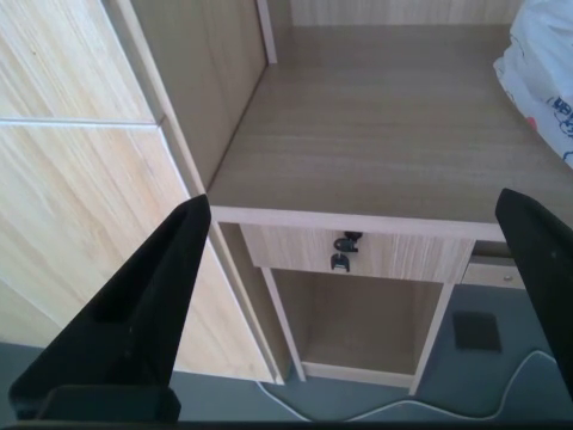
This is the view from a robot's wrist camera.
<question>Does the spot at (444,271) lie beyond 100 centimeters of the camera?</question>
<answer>no</answer>
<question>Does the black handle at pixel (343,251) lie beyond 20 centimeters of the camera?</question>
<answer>yes</answer>
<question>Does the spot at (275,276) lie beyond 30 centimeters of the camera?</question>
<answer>yes</answer>
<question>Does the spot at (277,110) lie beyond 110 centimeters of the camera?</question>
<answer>no</answer>
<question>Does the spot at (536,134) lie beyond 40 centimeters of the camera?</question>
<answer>yes</answer>
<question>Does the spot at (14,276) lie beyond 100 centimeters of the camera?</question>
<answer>no</answer>
